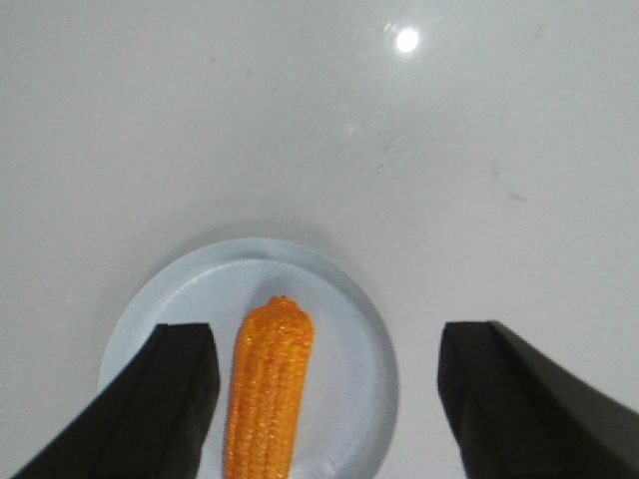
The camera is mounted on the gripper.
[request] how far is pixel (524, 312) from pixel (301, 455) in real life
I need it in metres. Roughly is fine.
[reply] 0.17 m
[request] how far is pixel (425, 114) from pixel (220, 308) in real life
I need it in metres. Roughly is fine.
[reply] 0.18 m
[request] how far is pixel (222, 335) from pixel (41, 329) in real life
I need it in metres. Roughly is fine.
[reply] 0.12 m
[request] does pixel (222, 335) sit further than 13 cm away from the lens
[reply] yes
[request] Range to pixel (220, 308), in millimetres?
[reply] 312 mm
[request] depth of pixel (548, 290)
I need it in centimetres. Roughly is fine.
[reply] 31 cm
